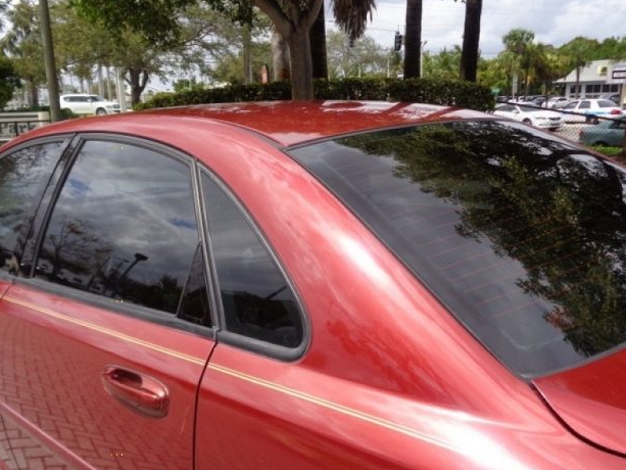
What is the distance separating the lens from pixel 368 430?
1170mm

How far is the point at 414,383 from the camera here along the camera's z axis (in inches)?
47.0

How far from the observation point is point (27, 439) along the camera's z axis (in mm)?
2161

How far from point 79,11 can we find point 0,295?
9271mm

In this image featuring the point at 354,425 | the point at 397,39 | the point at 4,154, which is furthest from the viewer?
the point at 397,39

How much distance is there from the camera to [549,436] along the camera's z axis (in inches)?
41.9

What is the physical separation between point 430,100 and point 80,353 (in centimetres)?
1394

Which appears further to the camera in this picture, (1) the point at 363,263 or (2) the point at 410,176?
(2) the point at 410,176

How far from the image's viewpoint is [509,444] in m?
1.06

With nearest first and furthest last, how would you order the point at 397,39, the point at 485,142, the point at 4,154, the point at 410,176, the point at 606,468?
the point at 606,468, the point at 410,176, the point at 485,142, the point at 4,154, the point at 397,39

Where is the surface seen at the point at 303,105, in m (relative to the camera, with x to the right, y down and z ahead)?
(-0.04, -0.52, 2.39)

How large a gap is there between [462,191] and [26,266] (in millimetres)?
1611

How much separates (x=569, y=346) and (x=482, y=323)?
0.66 ft

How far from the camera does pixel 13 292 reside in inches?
86.8

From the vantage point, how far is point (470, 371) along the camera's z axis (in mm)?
1169

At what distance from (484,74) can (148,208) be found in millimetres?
75691

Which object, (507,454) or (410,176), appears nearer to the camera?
(507,454)

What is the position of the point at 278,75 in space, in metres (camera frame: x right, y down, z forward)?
(-0.86, -3.97, 14.92)

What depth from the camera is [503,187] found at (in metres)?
1.80

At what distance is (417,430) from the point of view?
1.13m

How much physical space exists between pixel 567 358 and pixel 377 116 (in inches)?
44.5

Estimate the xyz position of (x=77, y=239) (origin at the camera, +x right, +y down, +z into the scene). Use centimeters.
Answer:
(-82, 2, 208)

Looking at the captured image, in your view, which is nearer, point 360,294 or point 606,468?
point 606,468
